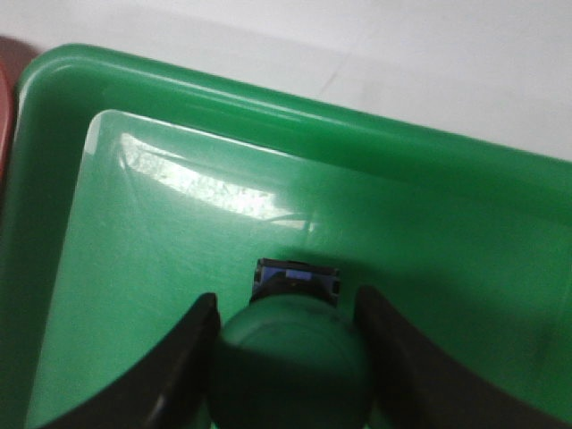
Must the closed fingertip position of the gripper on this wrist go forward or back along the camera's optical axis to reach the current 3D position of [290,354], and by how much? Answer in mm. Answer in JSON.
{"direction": "back", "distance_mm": 22}

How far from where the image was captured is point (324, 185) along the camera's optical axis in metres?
0.19

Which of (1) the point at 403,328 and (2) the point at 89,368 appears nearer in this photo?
(1) the point at 403,328

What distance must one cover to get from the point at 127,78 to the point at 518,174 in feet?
0.48

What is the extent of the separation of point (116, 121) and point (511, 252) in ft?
0.59

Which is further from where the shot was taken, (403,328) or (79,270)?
(79,270)

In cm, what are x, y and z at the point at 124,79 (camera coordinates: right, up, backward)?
(-6.0, 4.7, -16.8)

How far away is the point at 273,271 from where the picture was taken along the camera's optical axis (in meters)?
0.13

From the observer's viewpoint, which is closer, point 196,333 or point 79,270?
point 196,333

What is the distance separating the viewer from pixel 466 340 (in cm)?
18.8

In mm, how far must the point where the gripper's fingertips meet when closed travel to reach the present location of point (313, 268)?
20

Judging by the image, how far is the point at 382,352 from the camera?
0.09m

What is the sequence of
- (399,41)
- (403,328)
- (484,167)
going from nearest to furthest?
(403,328) → (484,167) → (399,41)

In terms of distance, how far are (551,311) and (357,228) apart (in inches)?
3.38

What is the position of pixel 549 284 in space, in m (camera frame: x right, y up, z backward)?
(0.110, -0.033, -0.184)

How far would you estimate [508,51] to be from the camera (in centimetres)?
18.0

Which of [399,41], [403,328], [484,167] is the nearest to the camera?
[403,328]

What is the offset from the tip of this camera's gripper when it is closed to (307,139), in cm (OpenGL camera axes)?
(0.7, 5.7, -5.5)

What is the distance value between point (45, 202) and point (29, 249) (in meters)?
0.02

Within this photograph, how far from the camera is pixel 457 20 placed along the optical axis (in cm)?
18.2

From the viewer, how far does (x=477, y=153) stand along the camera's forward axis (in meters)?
0.16

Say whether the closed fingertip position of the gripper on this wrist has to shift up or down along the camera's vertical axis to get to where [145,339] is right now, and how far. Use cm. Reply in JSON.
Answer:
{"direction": "down", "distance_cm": 2.9}

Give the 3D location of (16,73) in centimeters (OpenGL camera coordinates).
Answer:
(-10.9, 5.3, -18.2)

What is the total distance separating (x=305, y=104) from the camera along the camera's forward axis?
16.4 centimetres

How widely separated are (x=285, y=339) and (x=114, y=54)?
0.435 ft

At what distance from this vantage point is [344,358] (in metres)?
0.09

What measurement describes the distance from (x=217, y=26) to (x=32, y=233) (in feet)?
0.39
